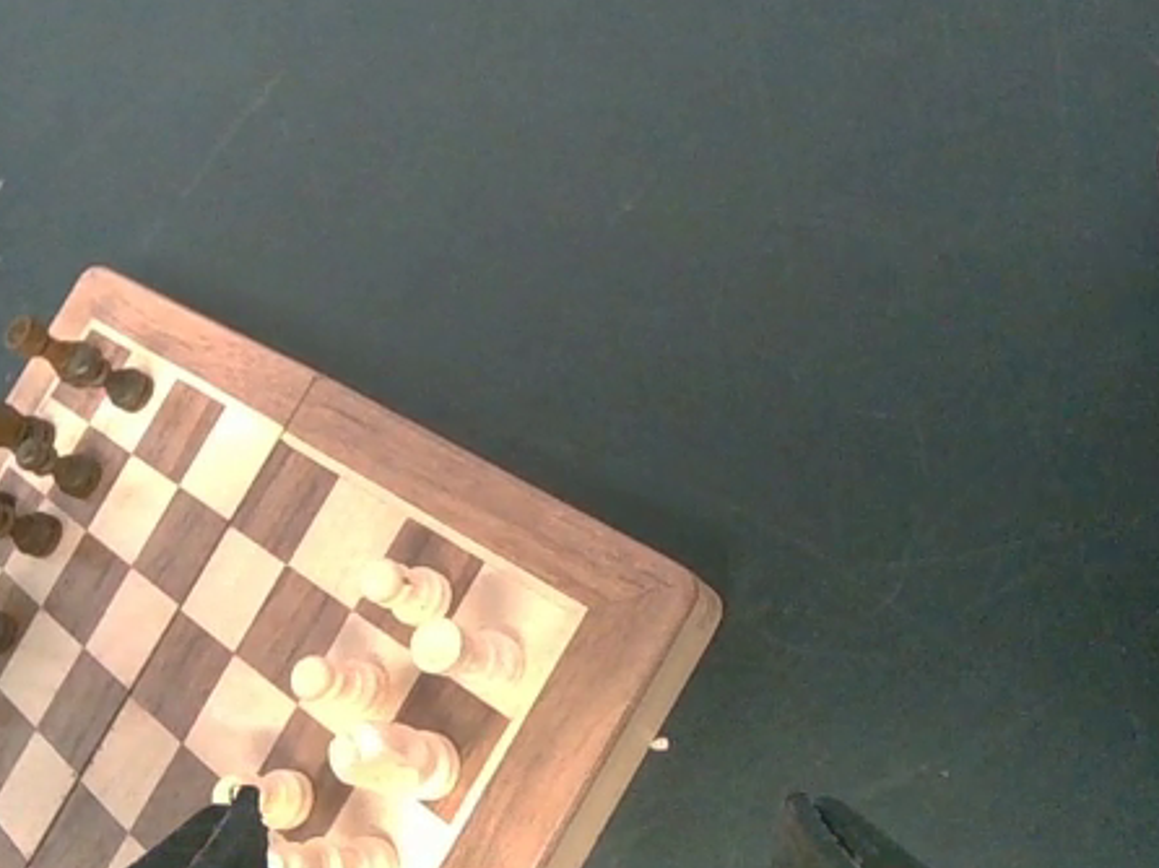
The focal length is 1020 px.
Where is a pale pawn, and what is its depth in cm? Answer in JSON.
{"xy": [445, 651], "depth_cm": 23.3}
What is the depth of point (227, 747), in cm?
29.2
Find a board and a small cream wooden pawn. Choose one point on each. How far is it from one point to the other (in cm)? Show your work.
Board: pixel (255, 482), depth ≈ 31.9 cm
Small cream wooden pawn: pixel (388, 760), depth ≈ 23.2 cm
Difference in the image plane ≈ 8.2 cm
Depth difference = 31.9 - 23.2 = 8.7 cm
Distance = √(difference in the image plane² + depth difference²) = √(8.2² + 8.7²) = 12.0 cm
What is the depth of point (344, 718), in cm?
27.7
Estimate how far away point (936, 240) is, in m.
0.267
